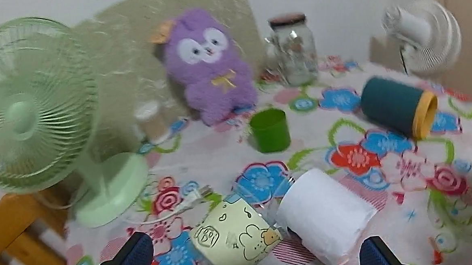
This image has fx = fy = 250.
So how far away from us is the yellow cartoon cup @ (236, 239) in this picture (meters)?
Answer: 0.195m
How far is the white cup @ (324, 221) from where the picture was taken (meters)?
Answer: 0.181m
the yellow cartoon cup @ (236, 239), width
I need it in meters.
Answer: 0.062m
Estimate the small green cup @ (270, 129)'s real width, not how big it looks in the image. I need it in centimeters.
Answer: 4.8cm
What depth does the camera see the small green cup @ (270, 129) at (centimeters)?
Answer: 32.4cm
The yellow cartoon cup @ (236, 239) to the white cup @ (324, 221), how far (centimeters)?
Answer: 7.1cm
